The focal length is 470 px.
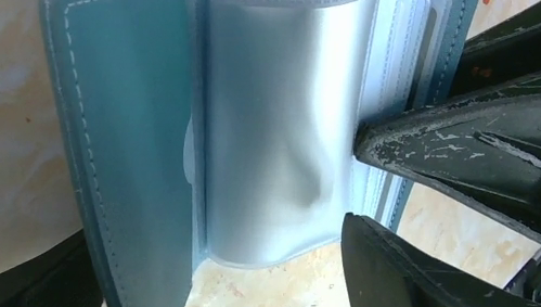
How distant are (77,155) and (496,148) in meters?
0.12

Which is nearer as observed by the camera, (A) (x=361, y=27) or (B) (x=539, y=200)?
(A) (x=361, y=27)

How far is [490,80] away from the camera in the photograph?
16.6 centimetres

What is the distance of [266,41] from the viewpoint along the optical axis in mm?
125

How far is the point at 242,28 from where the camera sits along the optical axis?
0.12 meters

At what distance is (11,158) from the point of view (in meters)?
0.12

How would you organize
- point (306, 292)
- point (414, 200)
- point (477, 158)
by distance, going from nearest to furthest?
1. point (477, 158)
2. point (306, 292)
3. point (414, 200)

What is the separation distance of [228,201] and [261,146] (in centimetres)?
2.4

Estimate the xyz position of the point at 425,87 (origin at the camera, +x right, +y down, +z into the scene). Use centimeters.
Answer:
(5.0, -2.2, 15.9)

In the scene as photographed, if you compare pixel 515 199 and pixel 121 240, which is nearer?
pixel 121 240

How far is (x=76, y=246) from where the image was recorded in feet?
0.36

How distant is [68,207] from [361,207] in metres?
0.10

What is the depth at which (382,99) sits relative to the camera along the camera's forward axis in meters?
0.15

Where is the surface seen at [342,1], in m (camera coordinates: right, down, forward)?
(0.018, -0.039, 0.125)

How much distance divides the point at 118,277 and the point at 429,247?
241mm

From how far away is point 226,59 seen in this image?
131 millimetres

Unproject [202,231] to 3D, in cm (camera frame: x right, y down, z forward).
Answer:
(-2.4, 2.7, 16.3)

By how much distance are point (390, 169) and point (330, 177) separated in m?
0.02

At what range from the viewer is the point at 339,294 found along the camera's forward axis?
9.68 inches

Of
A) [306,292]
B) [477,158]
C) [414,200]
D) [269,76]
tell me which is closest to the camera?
[269,76]

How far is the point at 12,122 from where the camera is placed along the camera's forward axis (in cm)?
12.4

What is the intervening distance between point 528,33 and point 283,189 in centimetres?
9.3

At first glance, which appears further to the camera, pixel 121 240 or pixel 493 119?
pixel 493 119
